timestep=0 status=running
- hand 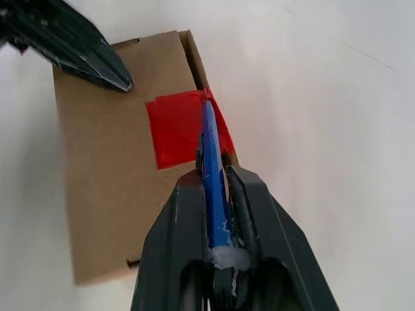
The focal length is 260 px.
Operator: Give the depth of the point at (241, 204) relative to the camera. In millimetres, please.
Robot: 70 mm.
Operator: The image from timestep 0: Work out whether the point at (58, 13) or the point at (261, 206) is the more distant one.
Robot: The point at (58, 13).
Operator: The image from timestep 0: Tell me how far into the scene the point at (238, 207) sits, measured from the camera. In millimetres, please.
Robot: 71 mm.
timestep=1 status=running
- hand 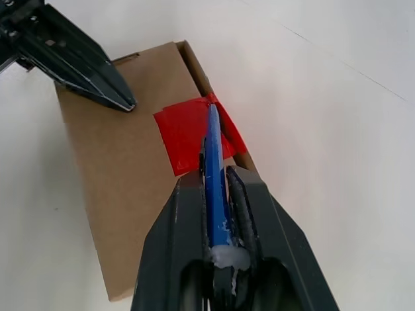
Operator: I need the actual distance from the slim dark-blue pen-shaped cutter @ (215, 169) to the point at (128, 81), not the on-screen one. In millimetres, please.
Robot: 121 mm.
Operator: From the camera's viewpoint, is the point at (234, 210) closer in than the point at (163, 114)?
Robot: Yes.
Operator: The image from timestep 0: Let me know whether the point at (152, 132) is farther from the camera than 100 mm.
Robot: Yes.
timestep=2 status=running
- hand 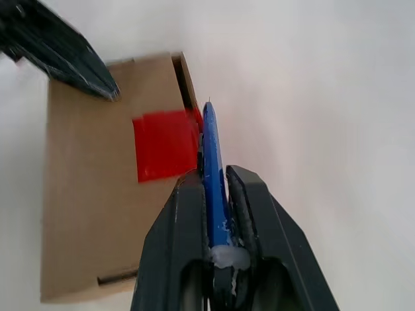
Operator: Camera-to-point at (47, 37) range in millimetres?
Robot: 150 mm.
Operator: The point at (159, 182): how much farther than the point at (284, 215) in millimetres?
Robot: 79 mm.
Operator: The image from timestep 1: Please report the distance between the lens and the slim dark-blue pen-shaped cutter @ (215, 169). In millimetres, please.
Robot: 81 mm.
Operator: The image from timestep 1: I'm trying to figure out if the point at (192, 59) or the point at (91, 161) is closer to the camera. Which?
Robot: The point at (91, 161).
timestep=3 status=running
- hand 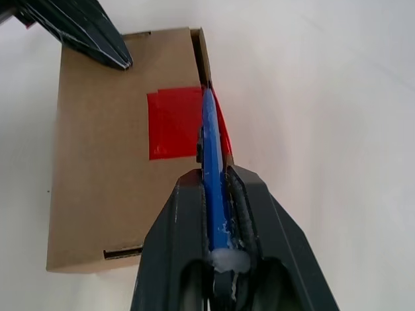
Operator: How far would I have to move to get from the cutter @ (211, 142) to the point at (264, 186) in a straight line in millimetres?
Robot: 28 mm.
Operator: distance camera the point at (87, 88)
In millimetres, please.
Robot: 161 mm.
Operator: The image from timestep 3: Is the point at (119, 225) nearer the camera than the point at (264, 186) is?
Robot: No.
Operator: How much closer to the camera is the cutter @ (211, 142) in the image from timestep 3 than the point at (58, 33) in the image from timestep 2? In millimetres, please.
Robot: 60 mm.
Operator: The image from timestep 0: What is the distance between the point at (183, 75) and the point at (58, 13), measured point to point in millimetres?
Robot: 80 mm.
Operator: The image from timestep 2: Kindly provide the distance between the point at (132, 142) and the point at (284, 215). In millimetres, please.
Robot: 115 mm.
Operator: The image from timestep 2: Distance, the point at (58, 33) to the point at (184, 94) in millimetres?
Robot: 85 mm.
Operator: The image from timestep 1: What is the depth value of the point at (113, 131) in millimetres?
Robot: 161 mm.
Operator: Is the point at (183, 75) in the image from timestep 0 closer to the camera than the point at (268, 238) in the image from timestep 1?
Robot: No.
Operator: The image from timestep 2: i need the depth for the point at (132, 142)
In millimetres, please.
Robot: 158 mm.
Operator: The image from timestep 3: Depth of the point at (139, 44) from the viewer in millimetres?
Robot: 178 mm.
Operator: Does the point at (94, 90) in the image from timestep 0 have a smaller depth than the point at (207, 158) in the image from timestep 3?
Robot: No.
